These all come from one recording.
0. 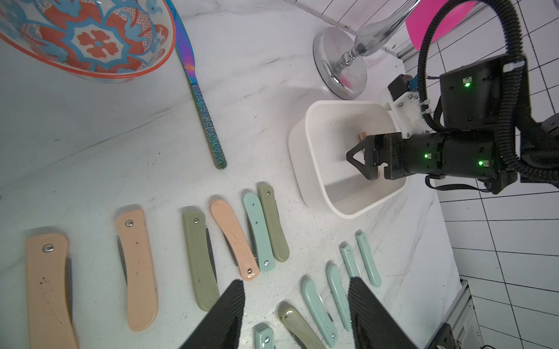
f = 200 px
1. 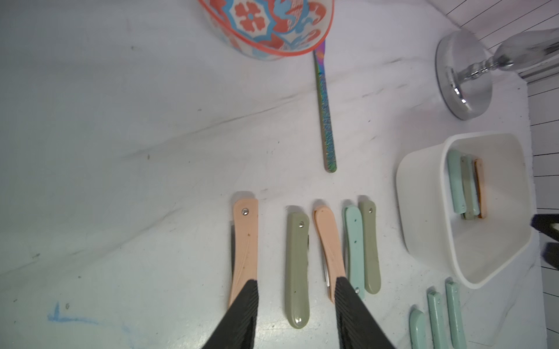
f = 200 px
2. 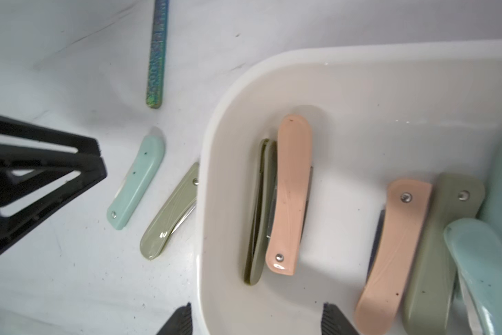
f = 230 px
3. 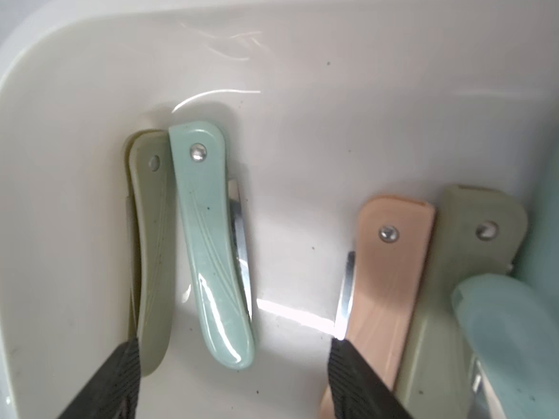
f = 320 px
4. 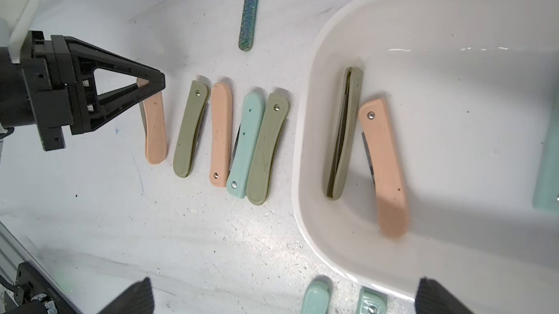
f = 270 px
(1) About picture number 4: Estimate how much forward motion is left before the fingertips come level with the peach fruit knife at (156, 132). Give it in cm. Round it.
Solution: 22 cm more.
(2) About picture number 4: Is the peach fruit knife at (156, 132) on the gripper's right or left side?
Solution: Left, that's it.
